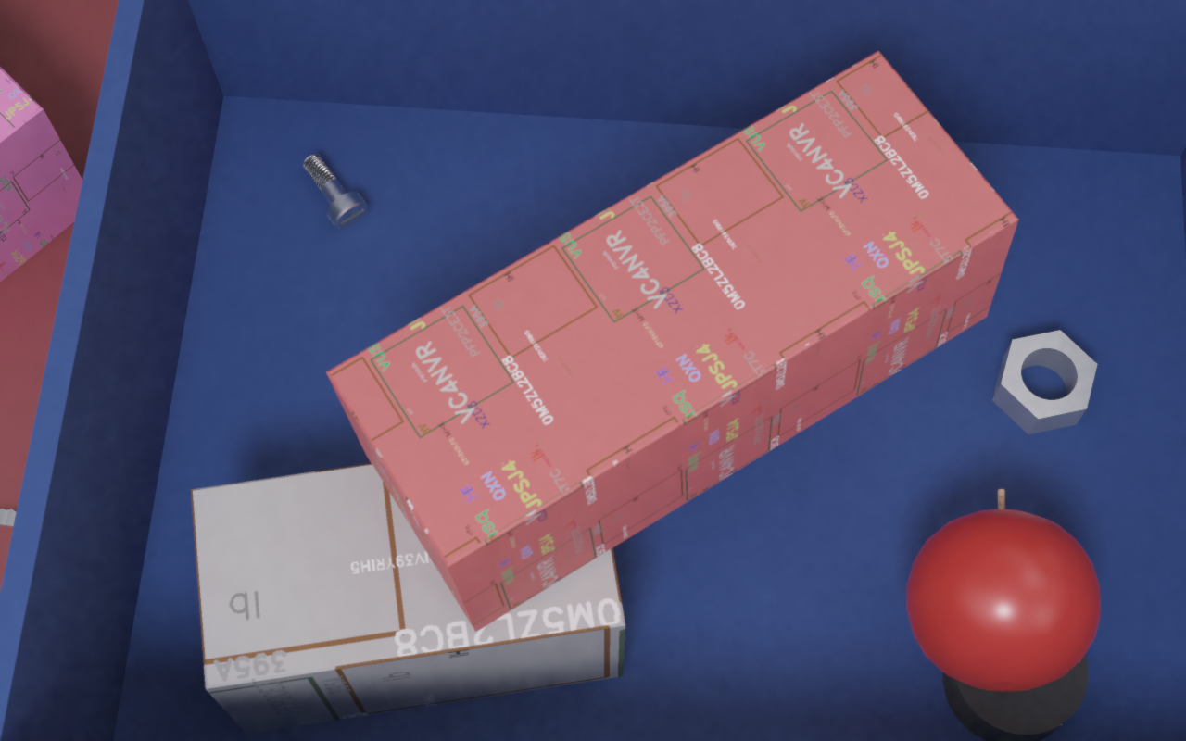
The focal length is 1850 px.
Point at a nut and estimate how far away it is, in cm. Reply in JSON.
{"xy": [1056, 359], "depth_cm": 69.1}
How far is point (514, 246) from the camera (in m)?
0.72
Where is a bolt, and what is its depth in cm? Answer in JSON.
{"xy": [339, 200], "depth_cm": 71.1}
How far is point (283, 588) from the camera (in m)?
0.59
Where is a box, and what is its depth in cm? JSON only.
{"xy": [676, 336], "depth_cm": 54.5}
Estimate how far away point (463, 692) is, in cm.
64.1
